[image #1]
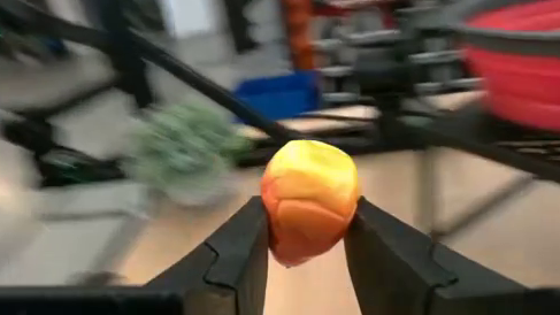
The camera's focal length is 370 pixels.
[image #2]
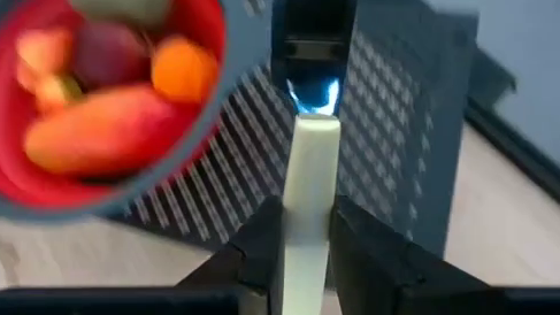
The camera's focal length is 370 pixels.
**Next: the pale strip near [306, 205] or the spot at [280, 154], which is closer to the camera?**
pale strip near [306, 205]

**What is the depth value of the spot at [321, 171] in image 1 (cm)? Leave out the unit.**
9.1

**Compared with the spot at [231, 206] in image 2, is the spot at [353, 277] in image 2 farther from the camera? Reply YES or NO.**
NO

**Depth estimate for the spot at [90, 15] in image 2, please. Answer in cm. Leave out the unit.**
22.4

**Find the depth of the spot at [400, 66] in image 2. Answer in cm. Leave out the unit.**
26.9

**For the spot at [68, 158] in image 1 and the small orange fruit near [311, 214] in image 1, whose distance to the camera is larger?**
spot at [68, 158] in image 1

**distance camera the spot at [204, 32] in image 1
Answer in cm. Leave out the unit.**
433.5

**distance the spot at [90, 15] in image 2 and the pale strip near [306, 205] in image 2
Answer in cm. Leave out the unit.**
20.5

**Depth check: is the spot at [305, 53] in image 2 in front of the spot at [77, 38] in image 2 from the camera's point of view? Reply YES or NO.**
YES

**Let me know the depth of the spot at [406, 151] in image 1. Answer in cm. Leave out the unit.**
55.7

